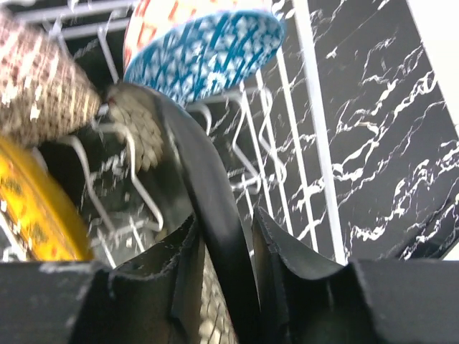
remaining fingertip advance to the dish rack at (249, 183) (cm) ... 12.2
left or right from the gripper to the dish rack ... right
